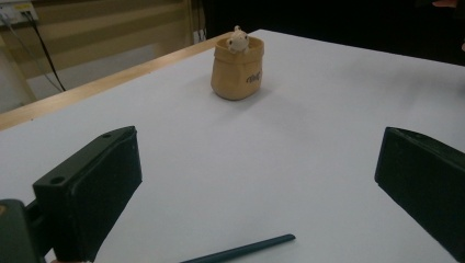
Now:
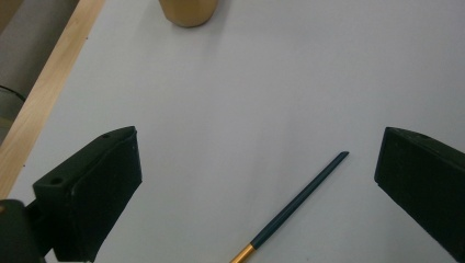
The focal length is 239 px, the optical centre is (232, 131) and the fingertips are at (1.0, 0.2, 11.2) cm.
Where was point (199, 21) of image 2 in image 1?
[232, 96]
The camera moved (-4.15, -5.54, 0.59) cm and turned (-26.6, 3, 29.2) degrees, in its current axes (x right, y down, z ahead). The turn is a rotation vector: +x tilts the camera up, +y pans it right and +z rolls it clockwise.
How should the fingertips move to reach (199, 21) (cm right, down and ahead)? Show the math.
In image 1: (232, 96)
Lens distortion: small
With the camera's turn undone = (232, 96) rotated by (26.6, -3, -29.2) degrees = (166, -21)
Parallax in y = -21 - 21 = -42 px
Pixels from centre = -21 - 131 = -152 px
Depth = (focal length · move down - pixels from centre · move ahead) / parallax = (239 · (-5.54) - (-152) · 0.59) / (-42) = (-1324.06 - (-89.68)) / (-42) = -1234.38 / (-42) = 29.4 cm
Right of the camera = (x - centre x) · depth / focal length = (199 - 232) · 29.4 / 239 = -4.1 cm
Down from the camera = (y - centre y) · depth / focal length = (21 - 131) · 29.4 / 239 = -13.5 cm
Offset = (right, down, depth) - fingertips = (-4.1, -13.5, 29.4) - (1.0, 0.2, 11.2) = (-5.1, -13.7, 18.2) cm
Would closing now pinch that exact spot? no
